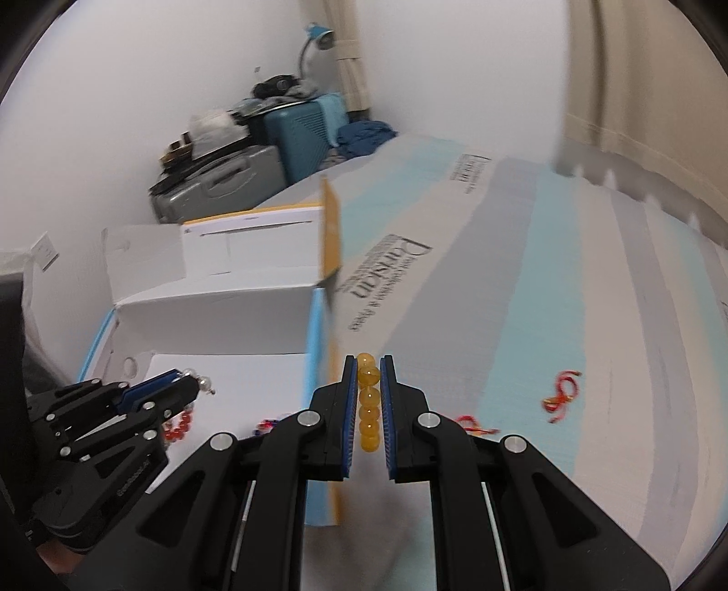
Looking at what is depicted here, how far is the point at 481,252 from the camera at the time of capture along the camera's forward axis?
0.532m

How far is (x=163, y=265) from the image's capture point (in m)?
0.427

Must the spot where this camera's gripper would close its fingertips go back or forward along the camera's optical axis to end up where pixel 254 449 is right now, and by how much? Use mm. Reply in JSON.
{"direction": "back", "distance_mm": 58}

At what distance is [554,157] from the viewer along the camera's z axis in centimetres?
81.2

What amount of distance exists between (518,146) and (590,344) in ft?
2.856

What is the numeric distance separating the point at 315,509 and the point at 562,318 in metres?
0.441

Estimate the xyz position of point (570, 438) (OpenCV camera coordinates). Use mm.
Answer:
(241, 173, 244)

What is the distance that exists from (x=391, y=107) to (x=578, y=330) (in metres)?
1.134

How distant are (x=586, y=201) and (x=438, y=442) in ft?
3.148

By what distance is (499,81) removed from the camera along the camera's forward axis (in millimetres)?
730

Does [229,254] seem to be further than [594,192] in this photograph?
No

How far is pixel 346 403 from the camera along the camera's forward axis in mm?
91

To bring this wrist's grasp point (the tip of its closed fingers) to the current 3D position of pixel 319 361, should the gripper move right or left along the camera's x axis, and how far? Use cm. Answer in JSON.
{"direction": "left", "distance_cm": 5.0}

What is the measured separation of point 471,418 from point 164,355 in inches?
18.46

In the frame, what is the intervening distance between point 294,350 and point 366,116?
117.1 cm

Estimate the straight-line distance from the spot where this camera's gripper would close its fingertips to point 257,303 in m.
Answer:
0.223

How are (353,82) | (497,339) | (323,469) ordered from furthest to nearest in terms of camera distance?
(353,82) > (497,339) > (323,469)

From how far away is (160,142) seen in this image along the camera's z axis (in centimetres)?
65.3

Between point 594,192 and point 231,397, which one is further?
point 594,192

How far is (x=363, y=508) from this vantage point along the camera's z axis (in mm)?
225

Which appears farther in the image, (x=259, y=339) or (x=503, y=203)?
(x=503, y=203)

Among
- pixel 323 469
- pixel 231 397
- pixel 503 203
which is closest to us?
pixel 323 469

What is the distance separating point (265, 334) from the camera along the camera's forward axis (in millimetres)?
342

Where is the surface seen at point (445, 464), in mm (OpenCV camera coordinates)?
(19, 43, 61)

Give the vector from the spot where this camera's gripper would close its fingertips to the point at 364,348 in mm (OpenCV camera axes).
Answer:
(-12, 34, 244)

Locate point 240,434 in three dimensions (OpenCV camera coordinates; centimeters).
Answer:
(-16.1, 16.9, 28.4)

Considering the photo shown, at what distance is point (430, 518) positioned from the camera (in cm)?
21.2
